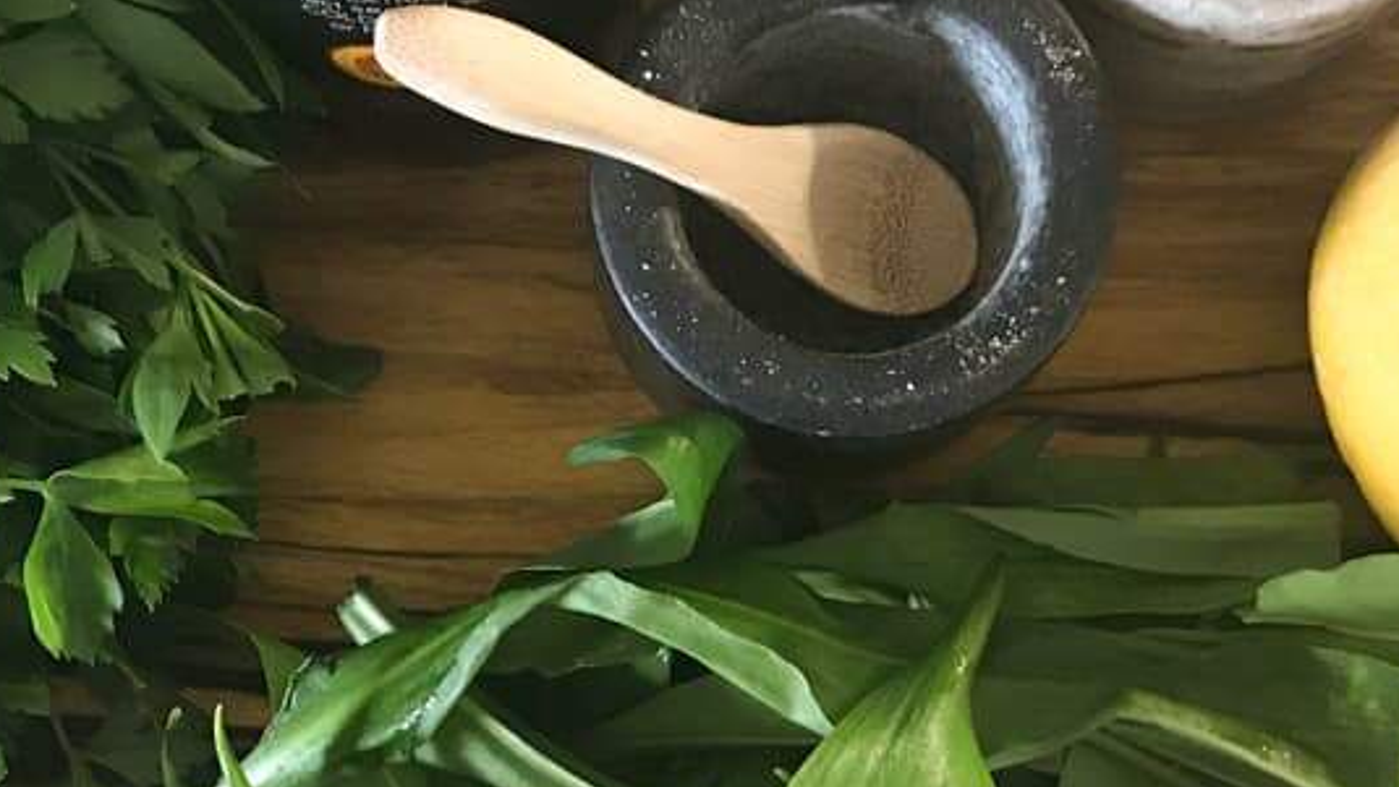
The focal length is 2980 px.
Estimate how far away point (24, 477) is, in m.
0.41
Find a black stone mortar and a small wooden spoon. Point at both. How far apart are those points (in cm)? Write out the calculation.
Black stone mortar: pixel (890, 74), depth ≈ 45.4 cm
Small wooden spoon: pixel (749, 171), depth ≈ 42.0 cm
Difference across the image ≈ 2.9 cm
Depth difference = 45.4 − 42.0 = 3.4 cm
Straight-line distance = √(difference across the image² + depth difference²) = √(2.9² + 3.4²) = 4.5 cm
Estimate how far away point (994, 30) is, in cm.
42.9
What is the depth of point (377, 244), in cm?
48.7
